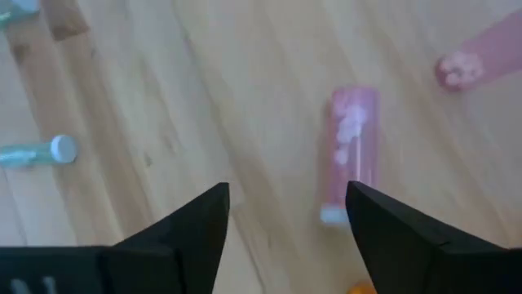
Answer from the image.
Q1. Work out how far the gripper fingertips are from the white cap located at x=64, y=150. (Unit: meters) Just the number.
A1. 0.254

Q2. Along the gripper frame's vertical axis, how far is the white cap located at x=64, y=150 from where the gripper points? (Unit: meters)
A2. 0.036 down

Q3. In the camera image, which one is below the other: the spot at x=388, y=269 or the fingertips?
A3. the spot at x=388, y=269

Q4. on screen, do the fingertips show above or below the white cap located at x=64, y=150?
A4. below

